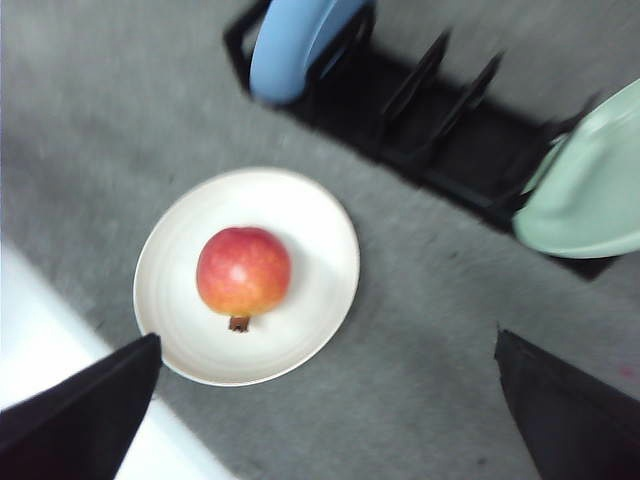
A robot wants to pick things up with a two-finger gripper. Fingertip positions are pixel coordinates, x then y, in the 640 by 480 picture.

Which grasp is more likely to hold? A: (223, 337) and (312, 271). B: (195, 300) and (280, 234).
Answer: B

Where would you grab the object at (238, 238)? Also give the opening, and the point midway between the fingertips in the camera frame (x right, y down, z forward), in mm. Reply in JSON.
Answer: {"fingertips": [[201, 308], [286, 240]], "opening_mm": 90, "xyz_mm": [-71, 30, 381]}

